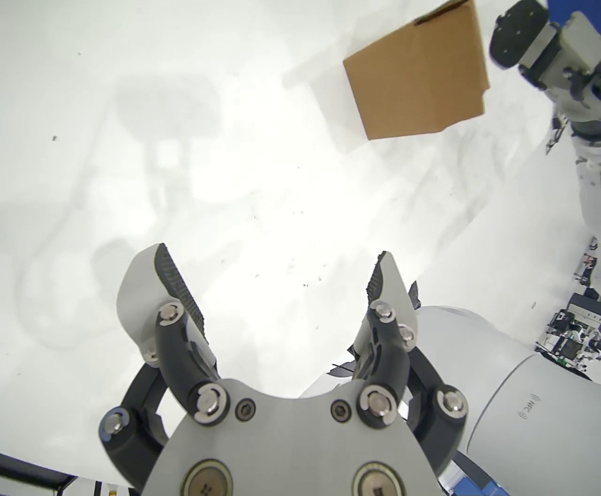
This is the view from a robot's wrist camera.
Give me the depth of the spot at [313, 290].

28.7 centimetres

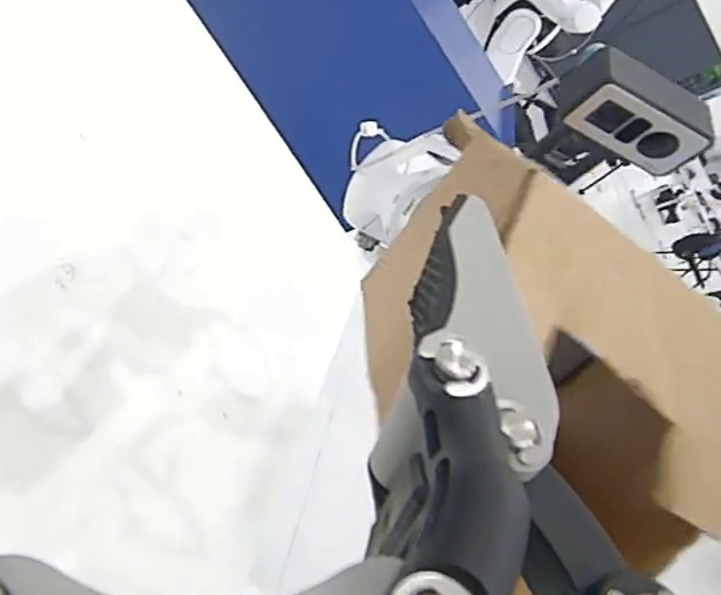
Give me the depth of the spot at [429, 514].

8.4 centimetres

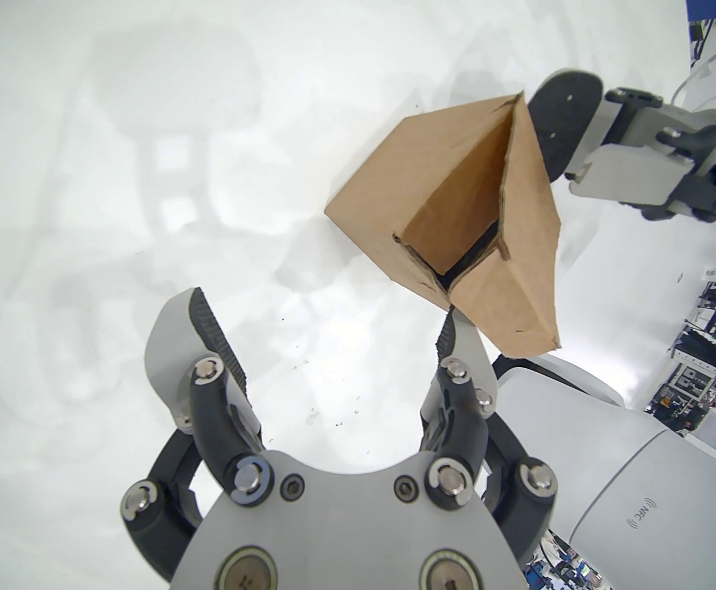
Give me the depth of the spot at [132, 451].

18.1 centimetres

